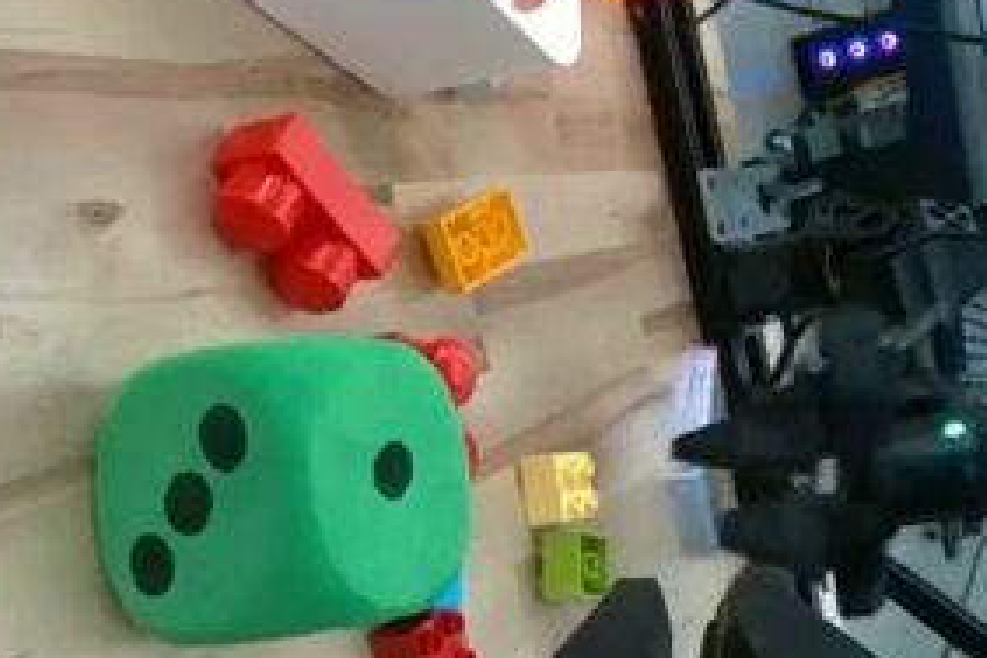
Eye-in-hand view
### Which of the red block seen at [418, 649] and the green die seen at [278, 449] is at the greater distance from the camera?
the red block

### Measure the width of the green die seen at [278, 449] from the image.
10.2 centimetres

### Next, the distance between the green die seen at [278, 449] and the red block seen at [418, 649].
14.9 centimetres

